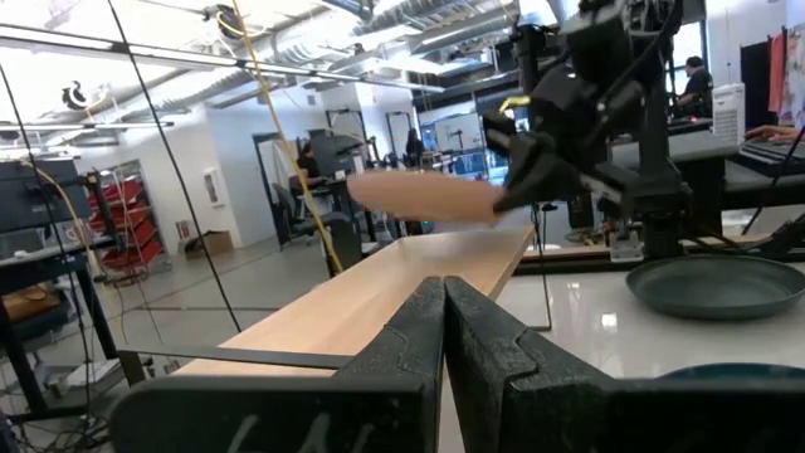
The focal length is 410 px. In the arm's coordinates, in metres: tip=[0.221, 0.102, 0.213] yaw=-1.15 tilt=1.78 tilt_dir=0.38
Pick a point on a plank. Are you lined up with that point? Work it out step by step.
Plank: pixel (365, 296)
Spot straight below the gripper: below the image
Gap right in the image ≈ -0.064 m
Gap up in the image ≈ 0.253 m
Image right, in the arm's axes = (cos(yaw), sin(yaw)) = (cos(-1.15), sin(-1.15)) = (0.408, -0.913)
Image up, in the arm's axes = (-sin(yaw), cos(yaw)) = (0.913, 0.408)
Move = gap right × image right + gap up × image up = -0.064 × (0.408, -0.913) + 0.253 × (0.913, 0.408) = (0.205, 0.162) m
Goal = tip + move = (0.221, 0.102) + (0.205, 0.162) = (0.426, 0.264) m
Length of the move = √(0.205² + 0.162²) = 0.261 m
Lined up (within 0.02 m)? 0.261 ≥ 0.02, so no
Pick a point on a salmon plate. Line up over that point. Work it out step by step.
Salmon plate: pixel (421, 195)
Spot straight below the gripper: below the image
Gap right in the image ≈ 0.006 m
Gap up in the image ≈ 0.283 m
Image right, in the arm's axes = (cos(yaw), sin(yaw)) = (cos(-1.15), sin(-1.15)) = (0.408, -0.913)
Image up, in the arm's axes = (-sin(yaw), cos(yaw)) = (0.913, 0.408)
Move = gap right × image right + gap up × image up = 0.006 × (0.408, -0.913) + 0.283 × (0.913, 0.408) = (0.261, 0.110) m
Goal = tip + move = (0.221, 0.102) + (0.261, 0.110) = (0.482, 0.212) m
Length of the move = √(0.261² + 0.110²) = 0.283 m
Lined up to begin with (within 0.02 m)? 0.283 ≥ 0.02, so no
